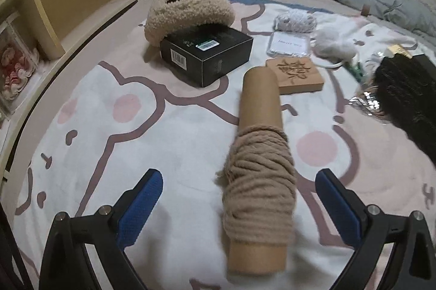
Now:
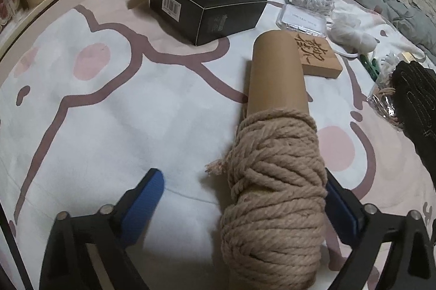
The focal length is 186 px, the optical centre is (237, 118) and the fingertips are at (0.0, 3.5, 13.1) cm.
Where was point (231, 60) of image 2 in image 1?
[230, 94]
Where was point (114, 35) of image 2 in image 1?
[139, 87]
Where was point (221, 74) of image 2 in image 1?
[223, 106]
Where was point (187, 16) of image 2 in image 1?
[192, 67]
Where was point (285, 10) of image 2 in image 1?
[273, 38]
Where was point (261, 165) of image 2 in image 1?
[237, 162]
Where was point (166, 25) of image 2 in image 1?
[178, 73]
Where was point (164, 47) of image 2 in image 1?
[179, 91]
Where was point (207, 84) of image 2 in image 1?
[214, 115]
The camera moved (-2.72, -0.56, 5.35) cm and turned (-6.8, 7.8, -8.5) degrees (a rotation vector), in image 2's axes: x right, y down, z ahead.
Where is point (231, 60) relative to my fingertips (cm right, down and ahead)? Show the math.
Same point in image 1: (230, 94)
Lens distortion: small
With the camera's turn undone = (230, 94) rotated by (6.8, -7.8, 8.5) degrees = (209, 68)
Shift in x = 209 - 231 = -22 px
Pixels from centre = 209 - 237 = -28 px
Depth = (focal length * move right - pixels from centre * move ahead) / shift = (186 * (-2.72) - (-28) * 5.35) / (-22) = (-505.92 - (-149.8)) / (-22) = -356.12 / (-22) = 16.2 cm
Right of the camera ≈ -0.5 cm
Down from the camera ≈ -5.3 cm
From the fingertips = (right, down, depth) - fingertips = (-0.5, -5.3, 16.2) - (0.0, 3.5, 13.1) = (-0.5, -8.8, 3.1) cm
Between the fingers? no
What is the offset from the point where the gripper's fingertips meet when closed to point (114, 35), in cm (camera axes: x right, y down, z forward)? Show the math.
Same point in image 1: (139, 87)
Lens distortion: too large to triangulate
Depth ≈ 14.3 cm
Right of the camera ≈ -12.4 cm
Down from the camera ≈ -8.4 cm
From the fingertips = (right, down, depth) - fingertips = (-12.4, -8.4, 14.3) - (0.0, 3.5, 13.1) = (-12.4, -11.9, 1.2) cm
Between the fingers? no
